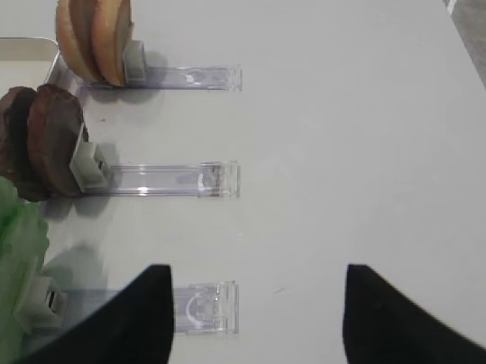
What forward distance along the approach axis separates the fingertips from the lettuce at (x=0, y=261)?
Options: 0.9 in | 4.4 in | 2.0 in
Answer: 4.4 in
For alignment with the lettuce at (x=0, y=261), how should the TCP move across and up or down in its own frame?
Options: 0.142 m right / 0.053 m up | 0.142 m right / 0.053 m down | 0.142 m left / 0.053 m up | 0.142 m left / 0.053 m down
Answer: 0.142 m left / 0.053 m down
